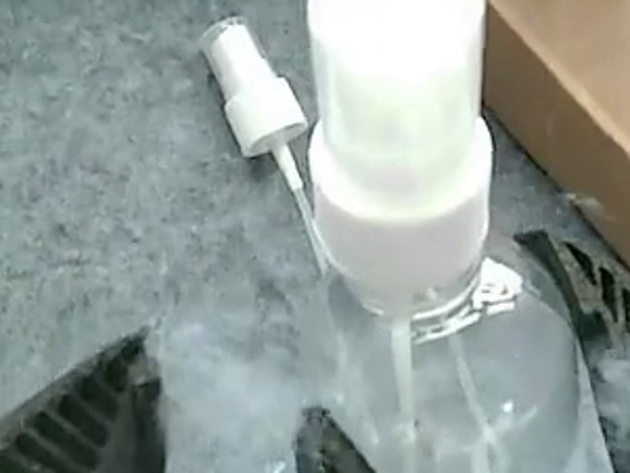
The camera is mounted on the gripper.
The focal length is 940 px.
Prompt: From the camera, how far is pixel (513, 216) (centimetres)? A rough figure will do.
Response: 33cm.

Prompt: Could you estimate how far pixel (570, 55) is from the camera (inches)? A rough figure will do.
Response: 14in.

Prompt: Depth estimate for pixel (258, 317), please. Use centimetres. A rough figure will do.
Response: 29cm.

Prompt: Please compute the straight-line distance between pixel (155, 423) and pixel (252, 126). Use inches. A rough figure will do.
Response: 7in.

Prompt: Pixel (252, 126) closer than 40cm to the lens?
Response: Yes.

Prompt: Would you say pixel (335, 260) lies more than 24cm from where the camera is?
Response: No.

